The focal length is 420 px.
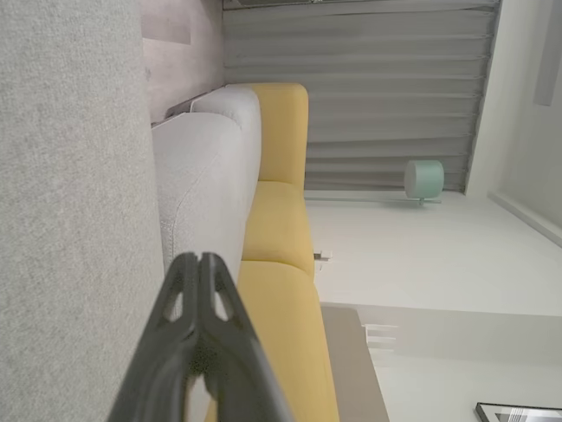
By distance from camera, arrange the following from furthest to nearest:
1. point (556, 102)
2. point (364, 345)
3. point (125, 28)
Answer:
point (556, 102)
point (364, 345)
point (125, 28)

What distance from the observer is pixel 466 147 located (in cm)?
382.5

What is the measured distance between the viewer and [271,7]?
3.391 meters

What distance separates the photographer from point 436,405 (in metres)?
1.900

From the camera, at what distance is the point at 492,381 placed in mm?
2078

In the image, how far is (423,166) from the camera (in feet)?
10.875

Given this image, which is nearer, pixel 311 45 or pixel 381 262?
pixel 381 262

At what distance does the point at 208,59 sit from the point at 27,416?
110.19 inches

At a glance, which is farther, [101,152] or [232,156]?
[232,156]

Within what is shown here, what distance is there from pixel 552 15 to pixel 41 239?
392.0 cm

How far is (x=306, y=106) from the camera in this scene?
9.450 ft

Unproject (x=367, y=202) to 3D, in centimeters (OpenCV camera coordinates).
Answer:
(67.2, -6.6, 361.3)

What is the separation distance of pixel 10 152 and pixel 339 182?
3.806 m

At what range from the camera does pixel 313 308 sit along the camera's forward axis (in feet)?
5.118

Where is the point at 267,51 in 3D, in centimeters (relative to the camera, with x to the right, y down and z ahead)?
(-12.4, -128.1, 349.9)

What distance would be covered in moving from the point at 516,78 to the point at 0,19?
397.9cm

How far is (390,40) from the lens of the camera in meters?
3.516

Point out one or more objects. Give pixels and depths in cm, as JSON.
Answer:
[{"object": "yellow sofa", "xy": [281, 240], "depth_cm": 196.7}]
